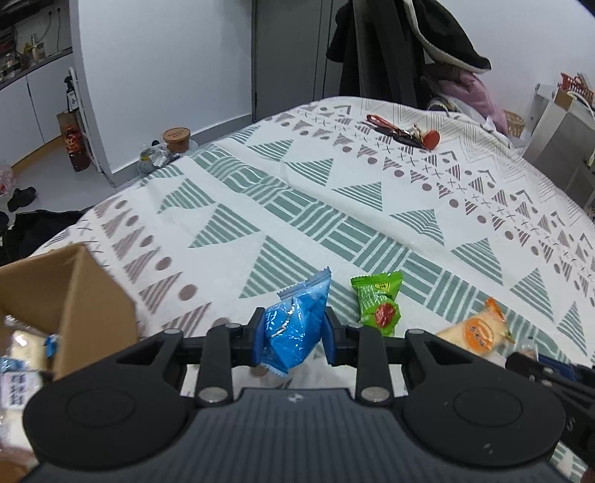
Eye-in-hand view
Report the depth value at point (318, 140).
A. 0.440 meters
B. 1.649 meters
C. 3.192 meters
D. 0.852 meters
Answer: A
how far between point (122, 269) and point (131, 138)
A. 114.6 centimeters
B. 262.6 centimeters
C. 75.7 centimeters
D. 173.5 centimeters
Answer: A
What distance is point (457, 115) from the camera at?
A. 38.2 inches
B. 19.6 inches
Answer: B
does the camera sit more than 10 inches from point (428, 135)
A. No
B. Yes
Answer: B
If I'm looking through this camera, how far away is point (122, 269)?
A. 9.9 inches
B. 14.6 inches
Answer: A
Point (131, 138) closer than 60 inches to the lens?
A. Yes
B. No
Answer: A
